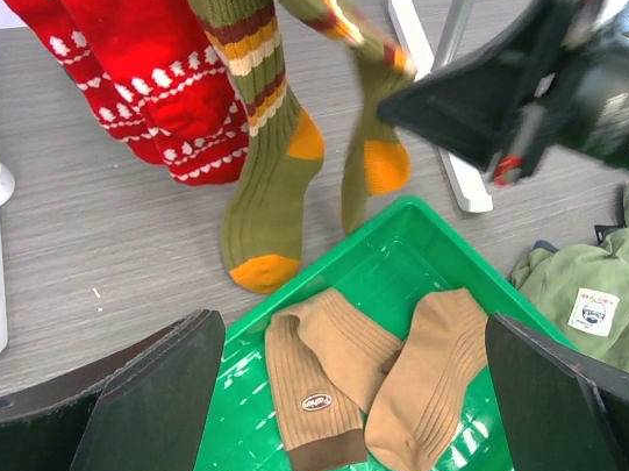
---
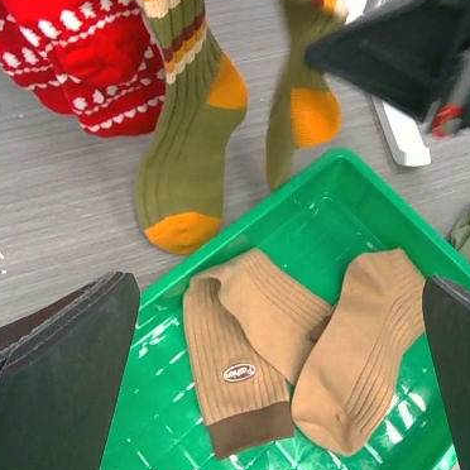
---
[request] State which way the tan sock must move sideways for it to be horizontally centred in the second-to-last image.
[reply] left
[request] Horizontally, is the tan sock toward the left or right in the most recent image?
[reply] right
